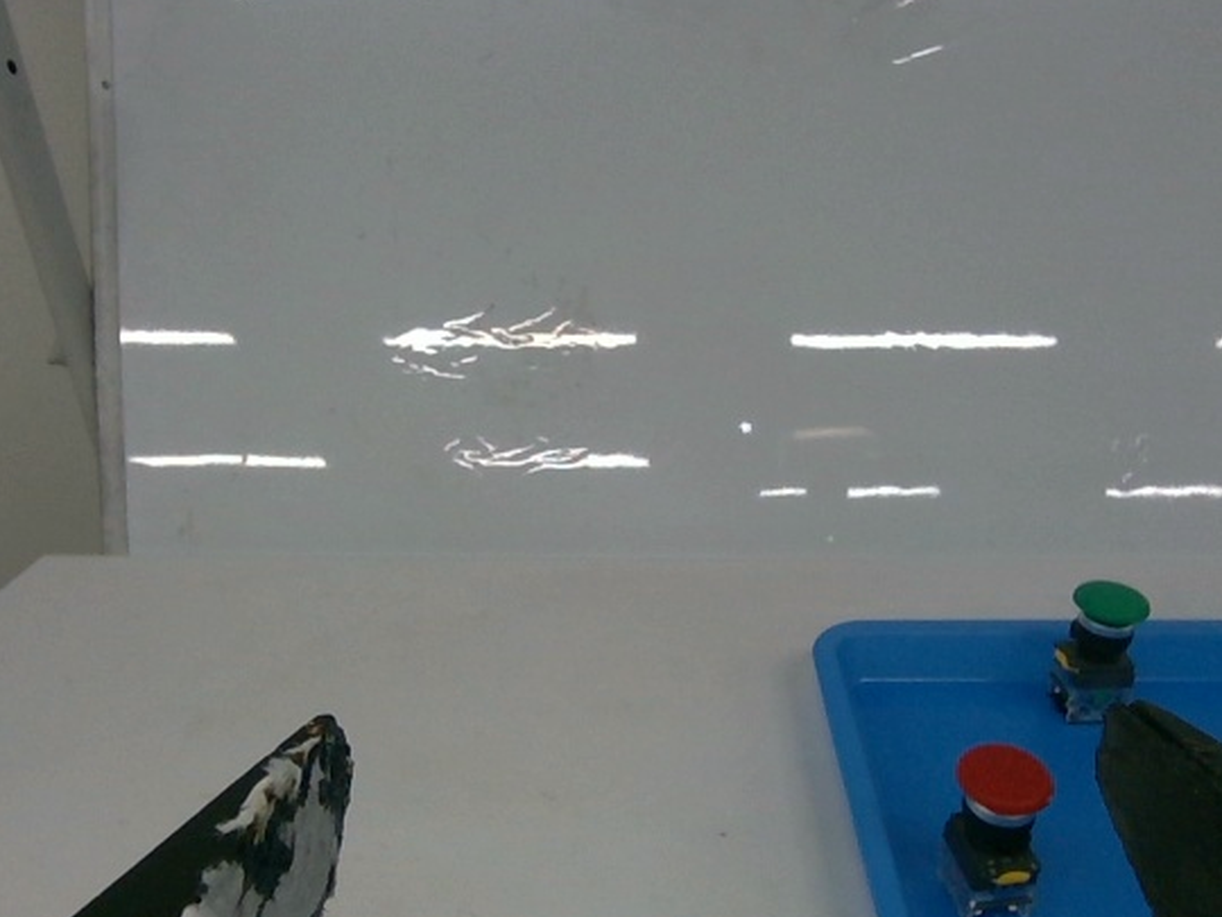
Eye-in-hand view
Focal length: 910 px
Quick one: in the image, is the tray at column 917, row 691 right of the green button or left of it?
Left
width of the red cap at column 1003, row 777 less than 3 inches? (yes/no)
Yes
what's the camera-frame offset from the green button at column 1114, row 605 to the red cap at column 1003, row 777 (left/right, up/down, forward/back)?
Left by 4.0 inches, then down by 2.5 inches, then back by 4.4 inches
